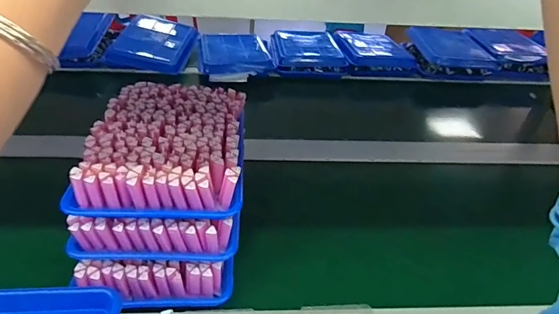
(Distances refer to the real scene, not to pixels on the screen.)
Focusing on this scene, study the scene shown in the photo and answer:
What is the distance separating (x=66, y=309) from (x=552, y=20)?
0.58 metres

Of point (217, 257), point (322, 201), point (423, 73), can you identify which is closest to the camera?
point (217, 257)

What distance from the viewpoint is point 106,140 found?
591mm

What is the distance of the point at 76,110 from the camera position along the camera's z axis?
130.4 cm

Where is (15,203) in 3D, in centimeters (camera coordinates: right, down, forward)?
(-56.5, 10.1, 83.4)

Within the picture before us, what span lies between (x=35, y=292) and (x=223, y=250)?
24.8 centimetres

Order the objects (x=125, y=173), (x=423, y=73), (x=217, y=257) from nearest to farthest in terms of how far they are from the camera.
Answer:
(x=125, y=173), (x=217, y=257), (x=423, y=73)

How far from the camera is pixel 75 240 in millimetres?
572

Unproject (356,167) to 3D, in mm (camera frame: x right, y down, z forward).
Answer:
(183, 26, 933)

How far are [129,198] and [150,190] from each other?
0.113ft

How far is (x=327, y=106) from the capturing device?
56.67 inches

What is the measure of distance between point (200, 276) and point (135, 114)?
0.945ft

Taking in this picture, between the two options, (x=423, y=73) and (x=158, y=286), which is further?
(x=423, y=73)

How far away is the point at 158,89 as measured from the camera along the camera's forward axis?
0.74m

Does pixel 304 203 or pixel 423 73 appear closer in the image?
pixel 304 203

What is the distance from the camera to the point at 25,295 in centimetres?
49.3

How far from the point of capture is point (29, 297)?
49.5 centimetres

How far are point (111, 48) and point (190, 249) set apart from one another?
1.01 metres

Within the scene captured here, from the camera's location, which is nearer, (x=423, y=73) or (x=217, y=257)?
(x=217, y=257)

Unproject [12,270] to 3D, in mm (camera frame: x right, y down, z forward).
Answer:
(-569, 243, 832)

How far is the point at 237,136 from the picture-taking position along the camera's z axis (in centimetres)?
63.1

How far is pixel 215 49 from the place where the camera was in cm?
133.2

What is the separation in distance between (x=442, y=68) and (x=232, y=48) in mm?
714
